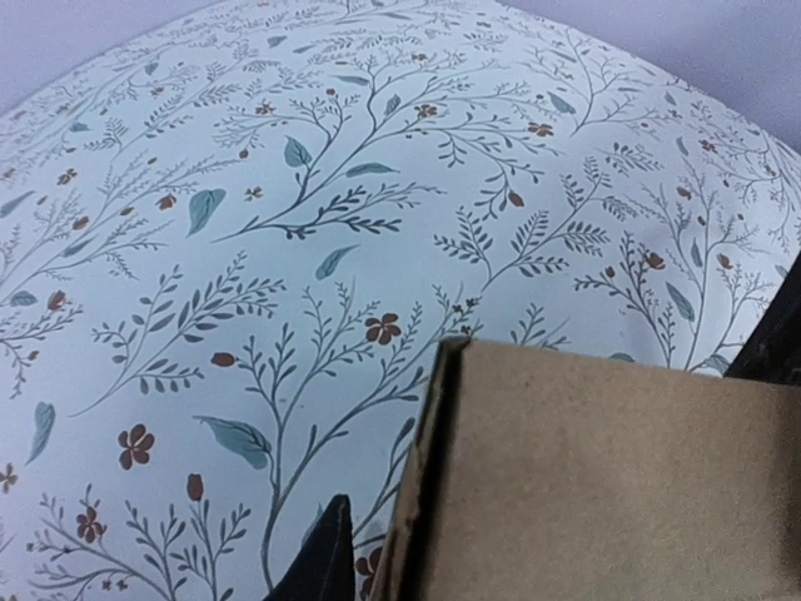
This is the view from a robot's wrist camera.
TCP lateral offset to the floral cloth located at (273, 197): Left: 6.3cm.
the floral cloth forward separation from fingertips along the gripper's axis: 14.3cm.
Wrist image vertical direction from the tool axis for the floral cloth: Up.
